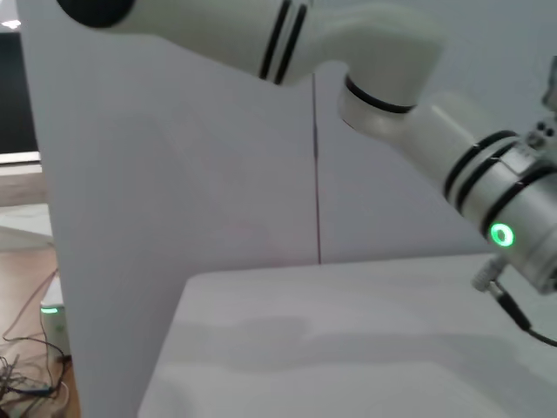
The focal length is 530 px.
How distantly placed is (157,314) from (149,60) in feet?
1.074

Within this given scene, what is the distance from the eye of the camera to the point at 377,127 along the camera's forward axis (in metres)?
0.379

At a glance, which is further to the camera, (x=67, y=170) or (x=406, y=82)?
(x=67, y=170)

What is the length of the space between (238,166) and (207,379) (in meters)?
0.295

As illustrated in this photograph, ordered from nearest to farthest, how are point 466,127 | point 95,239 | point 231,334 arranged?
point 466,127
point 231,334
point 95,239

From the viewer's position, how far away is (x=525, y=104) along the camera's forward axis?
2.242ft

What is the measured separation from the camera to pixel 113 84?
625mm

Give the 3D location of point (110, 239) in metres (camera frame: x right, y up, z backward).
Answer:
(-0.222, -0.037, -0.676)

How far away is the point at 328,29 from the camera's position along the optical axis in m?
0.337

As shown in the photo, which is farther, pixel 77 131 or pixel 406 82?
pixel 77 131

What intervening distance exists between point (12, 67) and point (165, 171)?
260.1cm

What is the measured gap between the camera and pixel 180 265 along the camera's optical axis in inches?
27.24

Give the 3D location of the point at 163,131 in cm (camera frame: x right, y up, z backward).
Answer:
(-14.8, 9.7, -64.4)

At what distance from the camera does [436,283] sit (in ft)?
2.080

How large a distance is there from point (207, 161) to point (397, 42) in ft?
1.185

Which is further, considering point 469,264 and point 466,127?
point 469,264

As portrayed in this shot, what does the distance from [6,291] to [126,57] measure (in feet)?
6.089

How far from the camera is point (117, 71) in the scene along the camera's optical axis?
622 mm

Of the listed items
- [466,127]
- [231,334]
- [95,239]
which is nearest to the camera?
[466,127]

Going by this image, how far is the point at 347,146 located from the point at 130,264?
1.047ft

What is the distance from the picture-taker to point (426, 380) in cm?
43.4

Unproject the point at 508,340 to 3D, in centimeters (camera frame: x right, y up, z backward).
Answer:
(20.9, -12.2, -49.6)

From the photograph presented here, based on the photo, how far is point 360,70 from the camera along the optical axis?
35.5cm
